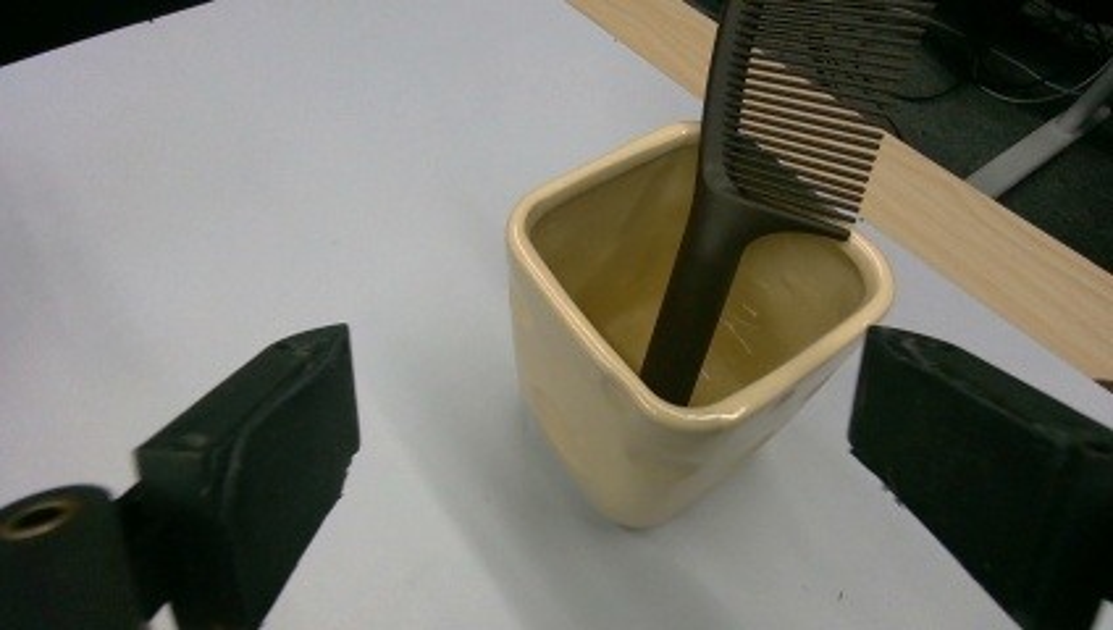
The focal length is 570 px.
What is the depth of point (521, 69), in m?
0.363
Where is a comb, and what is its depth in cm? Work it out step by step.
Pixel: (809, 59)
Edges: (699, 169), (853, 221)
Size in pixels = √((853 - 699)² + (221 - 169)²) = 163 px
Real size ≈ 4.3 cm
Depth = focal length · real size / size in pixels = 570 · 4.3 / 163 = 15.0 cm
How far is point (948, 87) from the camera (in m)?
1.355
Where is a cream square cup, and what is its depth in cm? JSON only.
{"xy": [647, 452], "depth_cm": 13.9}
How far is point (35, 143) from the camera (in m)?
0.323
